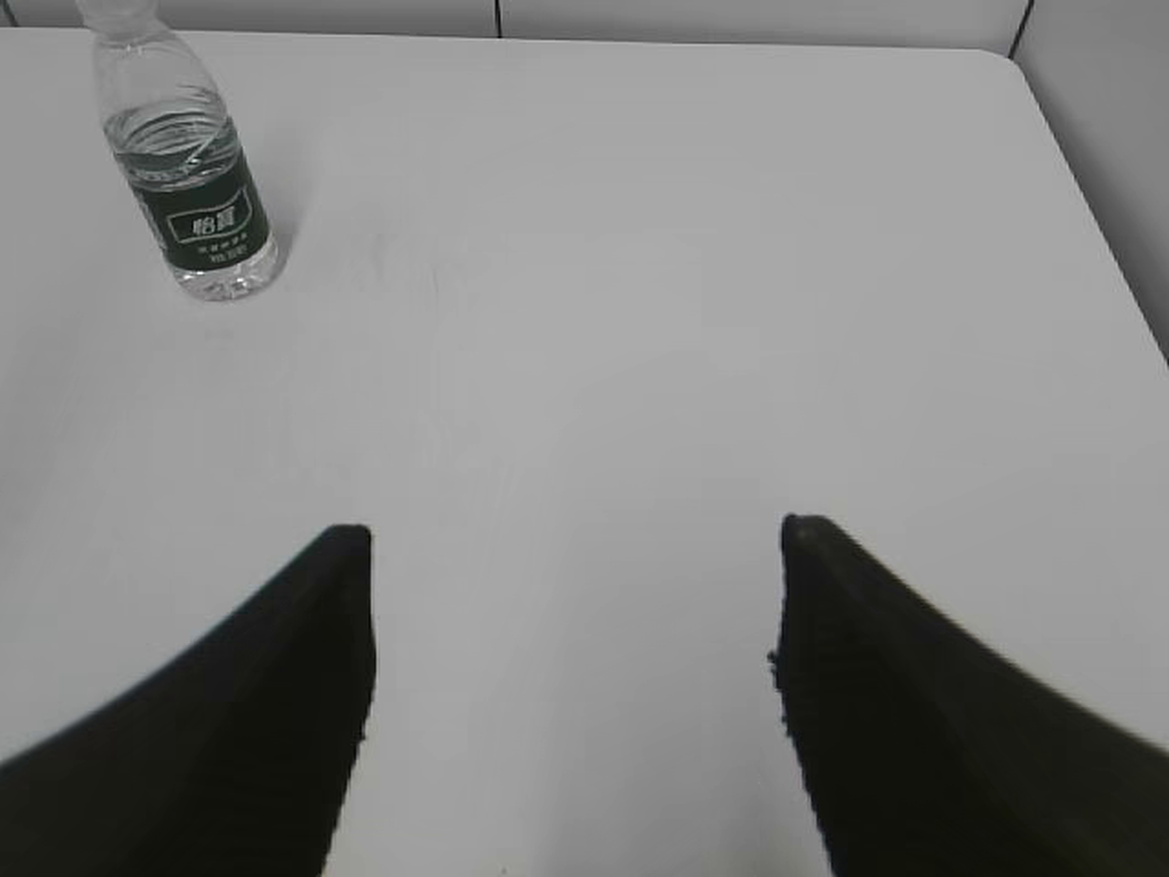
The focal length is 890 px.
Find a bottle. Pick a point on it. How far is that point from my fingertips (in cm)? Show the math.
Where the fingertips would meet: pixel (580, 592), depth ≈ 12.1 cm
Bottle: pixel (194, 185), depth ≈ 43.4 cm
Forward = object depth - fingertip depth = 43.4 - 12.1 = 31.3 cm
Right of the fingertips ≈ -18.8 cm
Down from the fingertips ≈ -13.1 cm
Straight-line distance = √(forward² + right² + down²) = √(31.3² + (-18.8)² + (-13.1)²) = 38.8 cm
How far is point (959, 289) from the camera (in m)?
0.505
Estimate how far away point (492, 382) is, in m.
0.462
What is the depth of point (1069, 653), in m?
0.368
